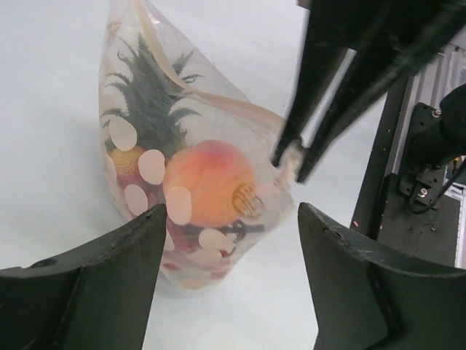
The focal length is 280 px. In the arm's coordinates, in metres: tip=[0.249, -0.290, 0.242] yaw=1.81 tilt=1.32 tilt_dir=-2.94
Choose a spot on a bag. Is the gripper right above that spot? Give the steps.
Bag: at (237, 198)
Going straight down, the gripper lands at: (218, 235)
Offset right in the image ~ 0.010 m
Offset up in the image ~ 0.020 m
Image right, in the arm's axes = (cos(yaw), sin(yaw)) = (cos(1.81), sin(1.81)) = (-0.237, 0.972)
Image up, in the arm's axes = (-sin(yaw), cos(yaw)) = (-0.972, -0.237)
Move = offset right * image right + offset up * image up = 0.010 * (-0.237, 0.972) + 0.020 * (-0.972, -0.237) = (-0.022, 0.005) m
New position = tip + move = (0.249, -0.290) + (-0.022, 0.005) = (0.227, -0.285) m
Length of the move = sqrt((-0.022)**2 + 0.005**2) = 0.023 m
Lined up (within 0.02 m)? 0.023 >= 0.02, so no
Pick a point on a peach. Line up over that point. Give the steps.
Peach: at (204, 174)
Going straight down, the gripper lands at: (218, 235)
Offset right in the image ~ -0.012 m
Offset up in the image ~ 0.038 m
Image right, in the arm's axes = (cos(yaw), sin(yaw)) = (cos(1.81), sin(1.81)) = (-0.237, 0.972)
Image up, in the arm's axes = (-sin(yaw), cos(yaw)) = (-0.972, -0.237)
Move = offset right * image right + offset up * image up = -0.012 * (-0.237, 0.972) + 0.038 * (-0.972, -0.237) = (-0.034, -0.021) m
New position = tip + move = (0.249, -0.290) + (-0.034, -0.021) = (0.215, -0.311) m
Length of the move = sqrt((-0.034)**2 + (-0.021)**2) = 0.040 m
Already lined up (within 0.02 m)? 0.040 >= 0.02, so no
